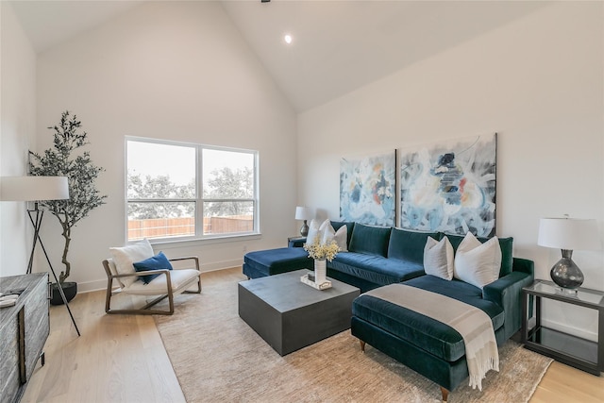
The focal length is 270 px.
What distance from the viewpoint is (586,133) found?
249 cm

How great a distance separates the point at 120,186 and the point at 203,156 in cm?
141

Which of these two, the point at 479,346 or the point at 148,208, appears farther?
the point at 148,208

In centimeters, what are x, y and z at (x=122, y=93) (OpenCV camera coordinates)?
(-274, -164, 410)

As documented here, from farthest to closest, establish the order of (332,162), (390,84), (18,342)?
1. (332,162)
2. (390,84)
3. (18,342)

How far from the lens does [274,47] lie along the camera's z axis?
497 cm

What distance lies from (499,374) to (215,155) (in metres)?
4.91

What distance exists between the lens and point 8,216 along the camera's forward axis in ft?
8.80

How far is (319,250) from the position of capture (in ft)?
9.32

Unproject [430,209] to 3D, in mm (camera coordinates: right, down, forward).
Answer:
(1755, 103, 3666)

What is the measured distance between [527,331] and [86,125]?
19.1 ft

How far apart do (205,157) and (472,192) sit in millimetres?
4277

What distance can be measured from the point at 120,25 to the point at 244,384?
5.09m

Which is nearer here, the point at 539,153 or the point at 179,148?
the point at 539,153

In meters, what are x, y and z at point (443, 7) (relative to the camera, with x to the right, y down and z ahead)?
(1.60, -2.21, 3.06)

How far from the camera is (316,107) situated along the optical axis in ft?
18.2

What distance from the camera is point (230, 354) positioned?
7.79 ft

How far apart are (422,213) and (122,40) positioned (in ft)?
16.9

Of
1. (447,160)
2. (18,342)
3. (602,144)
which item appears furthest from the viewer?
(447,160)

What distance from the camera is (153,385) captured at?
2.00 m

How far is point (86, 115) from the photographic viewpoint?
3854 millimetres

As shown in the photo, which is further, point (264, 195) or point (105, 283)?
point (264, 195)

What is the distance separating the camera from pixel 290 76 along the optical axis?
533cm
